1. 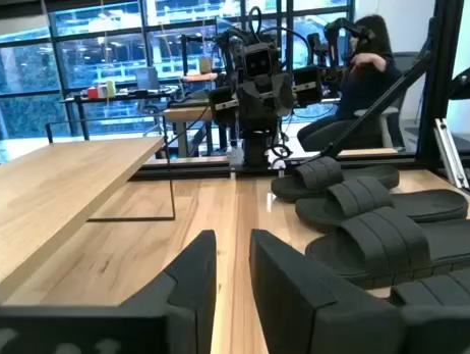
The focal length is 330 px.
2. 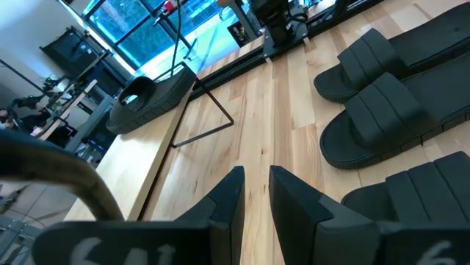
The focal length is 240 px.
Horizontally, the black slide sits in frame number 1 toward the right.
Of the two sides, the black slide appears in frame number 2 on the right.
